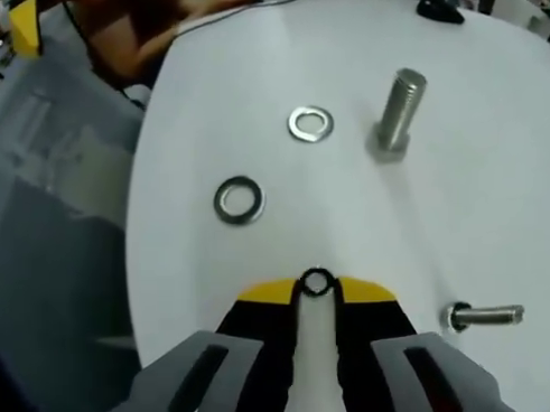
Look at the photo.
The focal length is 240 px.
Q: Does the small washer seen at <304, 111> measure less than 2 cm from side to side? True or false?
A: False.
